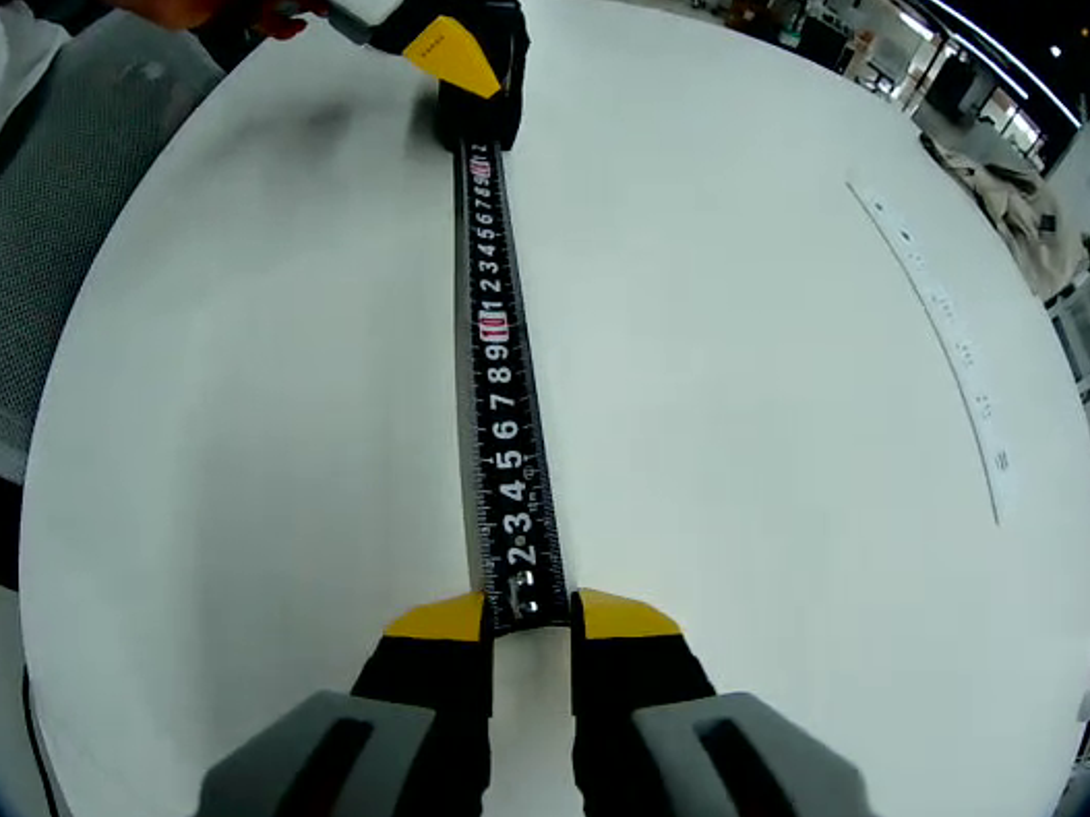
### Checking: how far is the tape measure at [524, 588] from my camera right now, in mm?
112 millimeters

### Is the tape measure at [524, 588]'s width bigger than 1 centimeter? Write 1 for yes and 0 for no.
1

